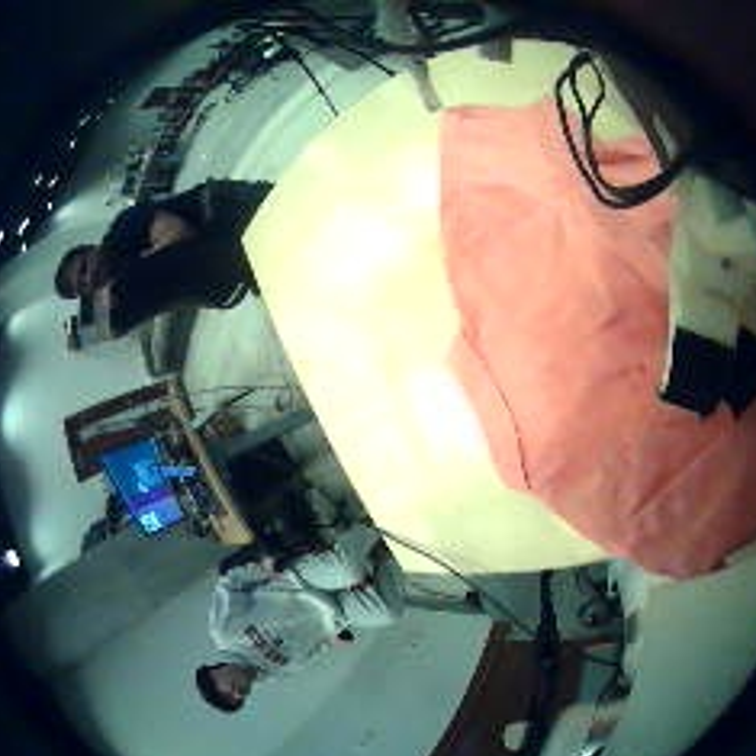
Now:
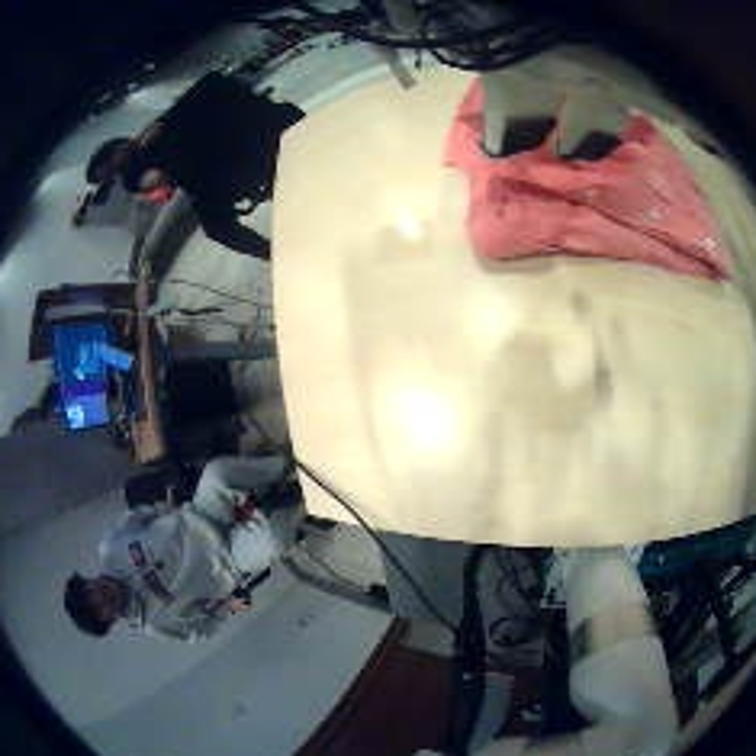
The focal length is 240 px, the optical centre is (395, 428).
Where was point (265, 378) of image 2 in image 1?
[313, 437]
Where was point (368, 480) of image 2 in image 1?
[446, 541]
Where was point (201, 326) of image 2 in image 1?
[241, 412]
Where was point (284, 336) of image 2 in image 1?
[339, 446]
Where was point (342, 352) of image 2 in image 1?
[394, 455]
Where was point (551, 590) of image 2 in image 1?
[613, 582]
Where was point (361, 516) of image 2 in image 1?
[449, 564]
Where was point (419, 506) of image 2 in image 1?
[491, 552]
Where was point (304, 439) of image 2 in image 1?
[384, 519]
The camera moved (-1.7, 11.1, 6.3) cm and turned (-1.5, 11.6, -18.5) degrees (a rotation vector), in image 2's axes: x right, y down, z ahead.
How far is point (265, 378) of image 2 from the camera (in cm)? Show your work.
In image 1: (313, 437)
Lens distortion: too large to triangulate
Depth by eye ≈ 148.5 cm
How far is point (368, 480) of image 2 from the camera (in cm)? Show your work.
In image 1: (446, 541)
Lens distortion: too large to triangulate
Depth by eye ≈ 30.9 cm
